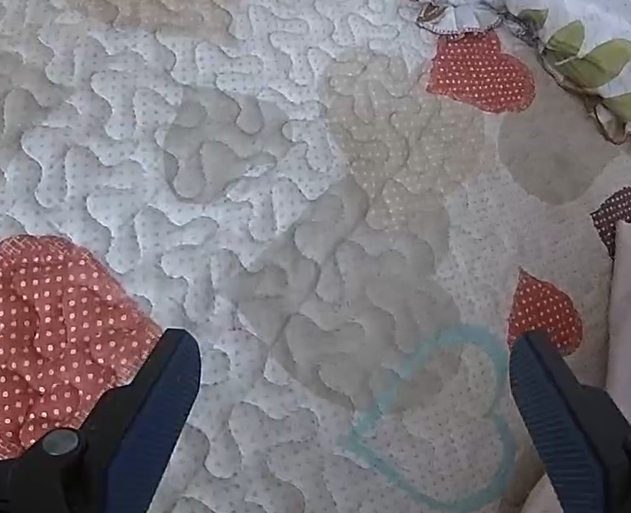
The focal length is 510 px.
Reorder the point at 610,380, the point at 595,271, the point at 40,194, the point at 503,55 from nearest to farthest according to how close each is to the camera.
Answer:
the point at 40,194, the point at 610,380, the point at 595,271, the point at 503,55

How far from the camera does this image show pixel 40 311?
185 mm

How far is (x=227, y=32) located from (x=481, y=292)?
0.202 meters

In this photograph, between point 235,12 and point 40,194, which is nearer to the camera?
point 40,194

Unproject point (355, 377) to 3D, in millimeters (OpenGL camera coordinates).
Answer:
(17, -55, -225)

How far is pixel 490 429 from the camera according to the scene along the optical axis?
0.776 feet

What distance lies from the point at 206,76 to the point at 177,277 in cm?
11.0

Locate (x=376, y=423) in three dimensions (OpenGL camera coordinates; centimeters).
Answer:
(2.6, -7.5, -21.9)

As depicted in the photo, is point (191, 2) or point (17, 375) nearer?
point (17, 375)

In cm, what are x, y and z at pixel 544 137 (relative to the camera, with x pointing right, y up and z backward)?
(15.9, 8.0, -32.4)

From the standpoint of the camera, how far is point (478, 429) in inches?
9.22

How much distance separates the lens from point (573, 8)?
0.319 m

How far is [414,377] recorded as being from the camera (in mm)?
235

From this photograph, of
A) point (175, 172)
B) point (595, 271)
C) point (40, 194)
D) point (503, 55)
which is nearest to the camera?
point (40, 194)

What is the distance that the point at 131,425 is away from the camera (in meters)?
0.083

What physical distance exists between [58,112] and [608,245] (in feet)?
1.126

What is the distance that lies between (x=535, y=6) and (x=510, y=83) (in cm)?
6.8

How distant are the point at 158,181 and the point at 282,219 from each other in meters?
0.060

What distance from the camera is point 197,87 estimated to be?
0.246 meters

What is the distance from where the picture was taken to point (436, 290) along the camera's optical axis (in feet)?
0.844

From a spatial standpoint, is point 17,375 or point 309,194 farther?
point 309,194

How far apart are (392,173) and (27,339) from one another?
0.652 feet

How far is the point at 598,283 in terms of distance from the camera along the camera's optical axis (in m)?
0.296
